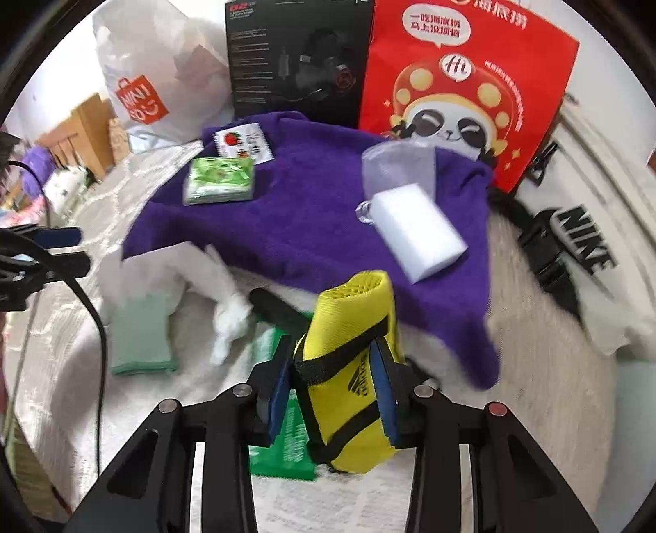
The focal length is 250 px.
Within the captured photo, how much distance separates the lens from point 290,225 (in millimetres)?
232

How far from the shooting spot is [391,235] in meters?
0.210

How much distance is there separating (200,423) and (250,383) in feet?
0.078

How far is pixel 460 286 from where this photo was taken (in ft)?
0.608

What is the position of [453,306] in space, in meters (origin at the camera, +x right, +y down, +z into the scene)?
(0.084, 0.019, 0.161)

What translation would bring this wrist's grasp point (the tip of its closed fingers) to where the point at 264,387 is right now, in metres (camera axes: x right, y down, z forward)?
(-0.025, 0.001, -0.051)

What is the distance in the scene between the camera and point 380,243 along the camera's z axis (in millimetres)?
226

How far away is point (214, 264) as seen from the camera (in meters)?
0.177

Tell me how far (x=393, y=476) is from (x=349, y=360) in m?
0.111

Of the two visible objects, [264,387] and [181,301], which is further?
[181,301]

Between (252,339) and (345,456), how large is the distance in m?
0.110

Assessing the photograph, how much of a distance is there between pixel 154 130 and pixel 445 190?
1.497ft

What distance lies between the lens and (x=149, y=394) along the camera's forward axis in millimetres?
143

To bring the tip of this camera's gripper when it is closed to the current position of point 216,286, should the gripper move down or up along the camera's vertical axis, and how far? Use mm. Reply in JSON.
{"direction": "up", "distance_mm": 31}

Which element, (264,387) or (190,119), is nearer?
(264,387)

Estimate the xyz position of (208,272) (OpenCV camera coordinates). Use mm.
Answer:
(-93, -5, 171)

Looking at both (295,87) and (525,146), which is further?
(295,87)

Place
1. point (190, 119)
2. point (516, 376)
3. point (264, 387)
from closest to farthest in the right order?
point (264, 387)
point (516, 376)
point (190, 119)

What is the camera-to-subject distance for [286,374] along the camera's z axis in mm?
91

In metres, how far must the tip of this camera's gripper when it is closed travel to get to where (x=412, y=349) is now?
0.080

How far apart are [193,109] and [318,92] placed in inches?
7.88

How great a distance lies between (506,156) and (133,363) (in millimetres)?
443

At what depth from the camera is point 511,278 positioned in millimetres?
225

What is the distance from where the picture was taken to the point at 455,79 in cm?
18.9

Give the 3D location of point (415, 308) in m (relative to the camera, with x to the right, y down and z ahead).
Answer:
(0.058, 0.021, 0.171)

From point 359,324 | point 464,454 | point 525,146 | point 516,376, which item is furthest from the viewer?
point 525,146

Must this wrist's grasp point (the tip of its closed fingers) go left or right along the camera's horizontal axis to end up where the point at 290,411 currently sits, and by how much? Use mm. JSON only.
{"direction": "left", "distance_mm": 30}
